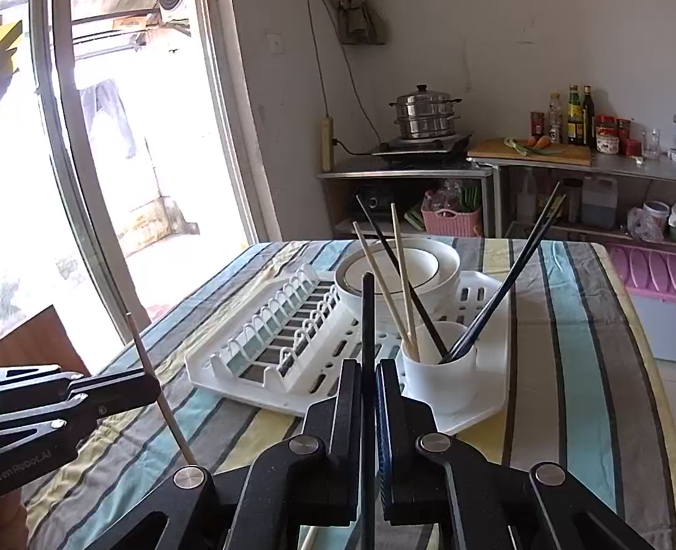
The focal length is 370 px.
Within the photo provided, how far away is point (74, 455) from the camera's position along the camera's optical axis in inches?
4.78

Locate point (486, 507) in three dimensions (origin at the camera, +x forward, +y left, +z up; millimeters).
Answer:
(53, -26, -42)

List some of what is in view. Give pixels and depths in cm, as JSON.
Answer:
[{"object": "black chopstick", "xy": [367, 331], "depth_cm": 13.7}]

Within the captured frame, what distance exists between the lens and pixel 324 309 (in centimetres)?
51.9

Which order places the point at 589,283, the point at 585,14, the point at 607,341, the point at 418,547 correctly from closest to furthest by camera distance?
1. the point at 418,547
2. the point at 607,341
3. the point at 589,283
4. the point at 585,14

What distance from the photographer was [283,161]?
1.387m

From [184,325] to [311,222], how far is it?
3.443 feet

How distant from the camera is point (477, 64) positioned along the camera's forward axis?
1.366 metres

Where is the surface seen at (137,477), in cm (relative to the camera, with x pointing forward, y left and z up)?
(30.4, 21.5, -21.0)

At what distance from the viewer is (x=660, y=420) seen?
22.7cm

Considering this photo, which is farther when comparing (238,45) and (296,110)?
(296,110)

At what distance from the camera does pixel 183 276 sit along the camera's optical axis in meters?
2.749

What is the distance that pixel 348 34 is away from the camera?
151.1cm

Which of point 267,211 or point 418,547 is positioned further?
point 267,211

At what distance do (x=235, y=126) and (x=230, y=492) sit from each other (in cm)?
140.4

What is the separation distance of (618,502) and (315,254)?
64.1 centimetres

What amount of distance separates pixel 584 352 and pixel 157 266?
10.951 feet

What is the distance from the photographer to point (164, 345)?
53.2 centimetres
